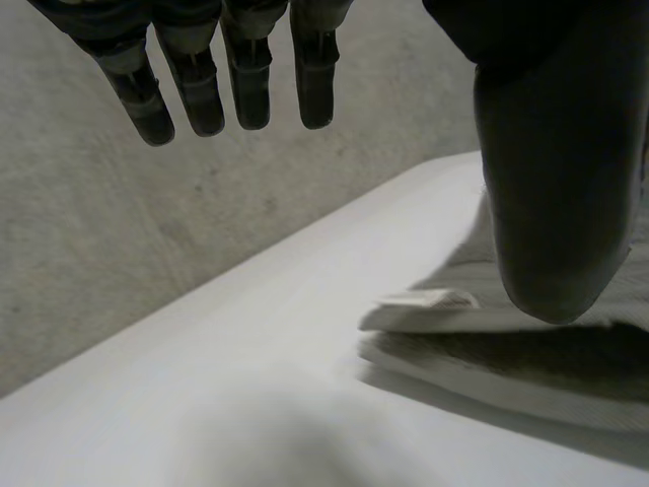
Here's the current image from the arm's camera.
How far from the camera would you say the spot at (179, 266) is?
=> 66.7 cm
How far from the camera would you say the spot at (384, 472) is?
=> 20.7 cm
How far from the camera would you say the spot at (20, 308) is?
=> 54.7 cm
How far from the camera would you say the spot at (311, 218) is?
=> 81.1 cm
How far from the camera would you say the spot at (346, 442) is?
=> 23.5 cm
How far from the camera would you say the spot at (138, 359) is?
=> 47.7 cm
